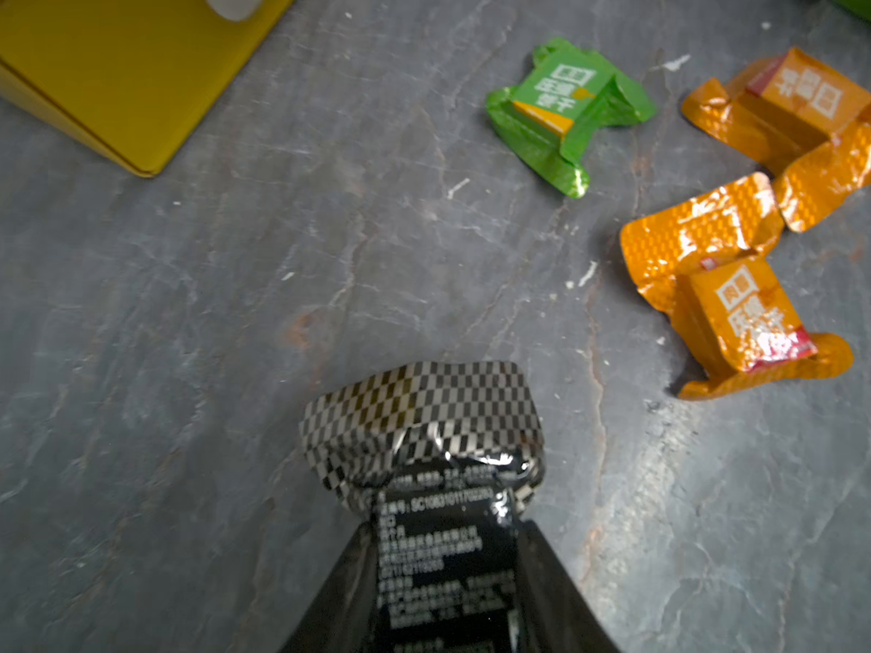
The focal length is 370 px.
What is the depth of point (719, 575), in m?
0.14
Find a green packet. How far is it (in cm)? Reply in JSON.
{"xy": [574, 96], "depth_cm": 16.6}
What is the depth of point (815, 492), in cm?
14.5
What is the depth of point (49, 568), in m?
0.15
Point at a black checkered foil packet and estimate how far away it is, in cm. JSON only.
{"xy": [424, 411], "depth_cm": 9.2}
